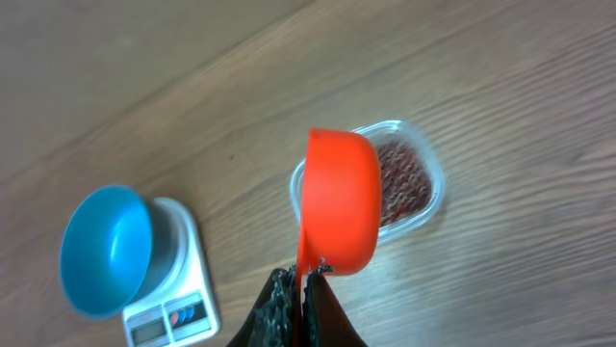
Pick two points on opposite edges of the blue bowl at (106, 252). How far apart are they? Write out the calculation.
True size ≈ 16.9 cm
Edges: (90, 316), (122, 186)
Size in the image = √((122 − 90)² + (316 − 186)²) = 134 px
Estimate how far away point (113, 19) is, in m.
0.439
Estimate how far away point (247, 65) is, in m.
0.522
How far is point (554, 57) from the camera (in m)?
0.359
